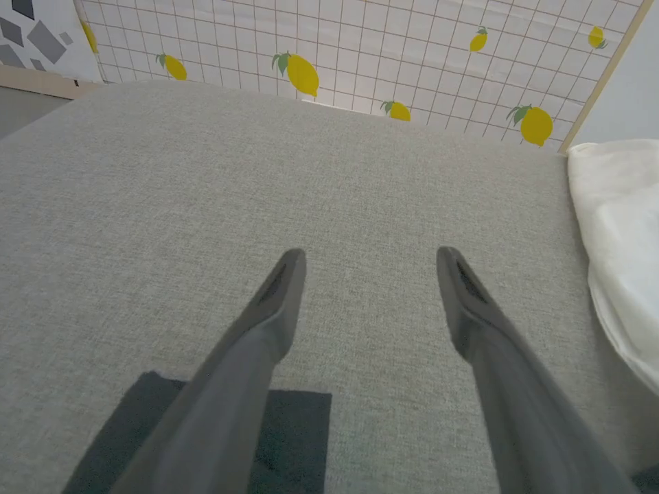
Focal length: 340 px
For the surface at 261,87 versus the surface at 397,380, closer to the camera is the surface at 397,380.
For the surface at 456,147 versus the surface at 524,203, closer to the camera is the surface at 524,203.
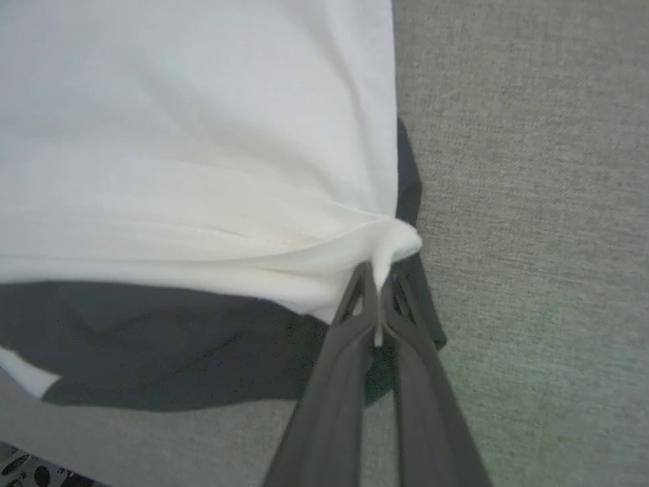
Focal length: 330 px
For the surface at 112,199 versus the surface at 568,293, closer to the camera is the surface at 568,293.
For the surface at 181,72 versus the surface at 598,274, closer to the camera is the surface at 598,274.
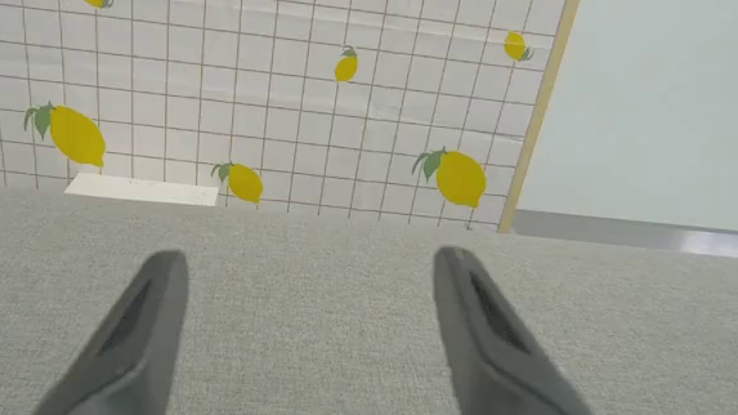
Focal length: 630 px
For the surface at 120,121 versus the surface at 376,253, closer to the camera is the surface at 376,253.
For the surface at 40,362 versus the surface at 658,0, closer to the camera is the surface at 40,362.
